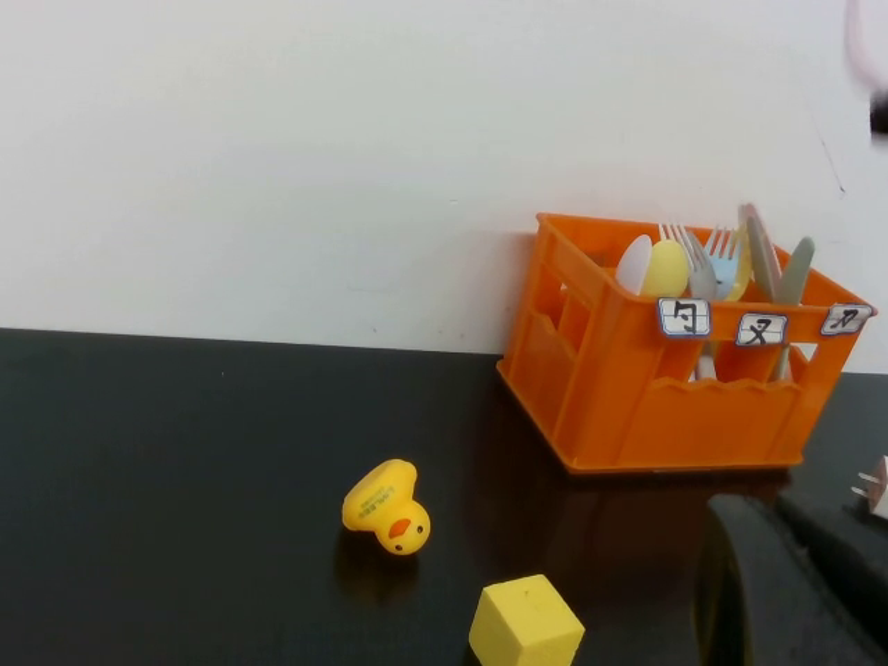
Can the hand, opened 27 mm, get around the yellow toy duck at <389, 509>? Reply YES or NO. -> NO
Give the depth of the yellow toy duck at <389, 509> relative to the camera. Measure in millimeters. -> 449 mm
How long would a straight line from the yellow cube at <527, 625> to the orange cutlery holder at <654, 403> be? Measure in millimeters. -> 212 mm
